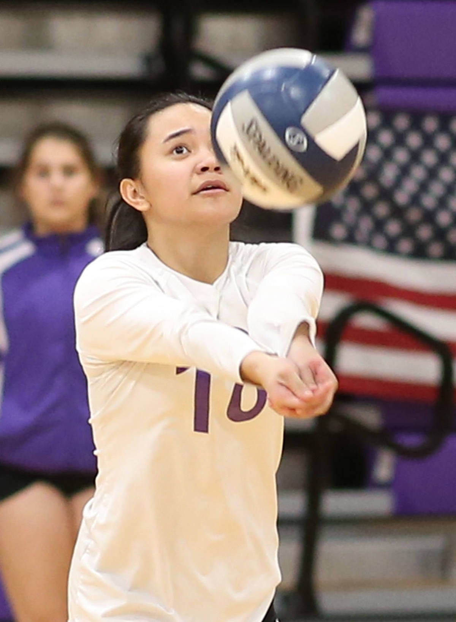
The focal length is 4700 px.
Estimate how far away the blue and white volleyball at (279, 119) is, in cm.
564.1
